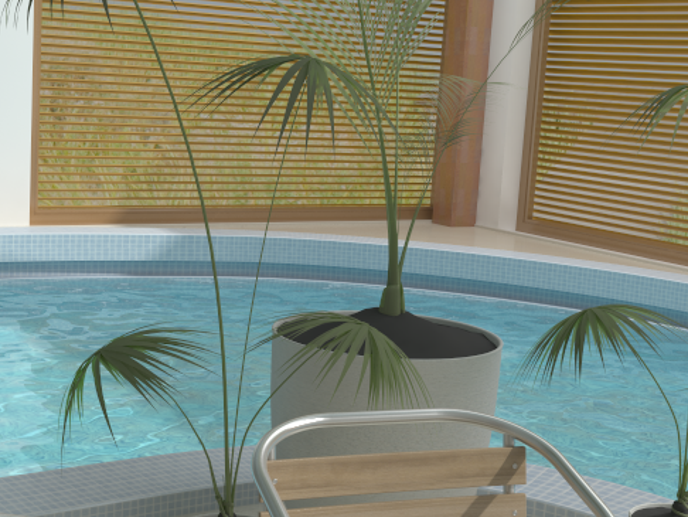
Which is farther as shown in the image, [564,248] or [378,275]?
[564,248]

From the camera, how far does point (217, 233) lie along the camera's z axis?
982cm

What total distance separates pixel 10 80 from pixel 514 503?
26.3 feet

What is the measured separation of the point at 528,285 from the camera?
9.47 metres

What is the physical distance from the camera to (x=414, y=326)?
3463mm

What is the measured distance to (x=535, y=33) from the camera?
1162 centimetres

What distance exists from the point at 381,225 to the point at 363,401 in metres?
8.39

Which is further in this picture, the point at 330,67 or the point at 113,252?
the point at 113,252

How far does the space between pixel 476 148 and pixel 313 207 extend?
65.4 inches

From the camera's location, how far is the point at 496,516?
2414 mm

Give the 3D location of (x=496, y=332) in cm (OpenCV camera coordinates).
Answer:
(101, 49, 832)

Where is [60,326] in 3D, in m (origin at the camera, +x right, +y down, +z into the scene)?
(-1.73, 0.42, 7.64)

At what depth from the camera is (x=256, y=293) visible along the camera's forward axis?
9.18 metres

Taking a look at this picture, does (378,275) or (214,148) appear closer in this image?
(378,275)

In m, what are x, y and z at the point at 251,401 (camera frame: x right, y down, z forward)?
(-0.46, 0.71, 6.20)

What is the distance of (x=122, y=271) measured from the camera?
377 inches

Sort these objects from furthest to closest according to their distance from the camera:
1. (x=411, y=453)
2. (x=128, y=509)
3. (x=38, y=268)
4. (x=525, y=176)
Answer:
(x=525, y=176) → (x=38, y=268) → (x=128, y=509) → (x=411, y=453)

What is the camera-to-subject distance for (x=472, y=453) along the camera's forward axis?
7.88 feet

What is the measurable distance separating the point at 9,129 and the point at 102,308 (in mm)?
2190

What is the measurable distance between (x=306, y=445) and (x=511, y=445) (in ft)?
3.44

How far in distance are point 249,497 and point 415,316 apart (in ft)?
2.93

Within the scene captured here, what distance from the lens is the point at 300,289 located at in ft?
31.1

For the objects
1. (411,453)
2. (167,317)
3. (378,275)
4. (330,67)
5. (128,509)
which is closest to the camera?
(411,453)
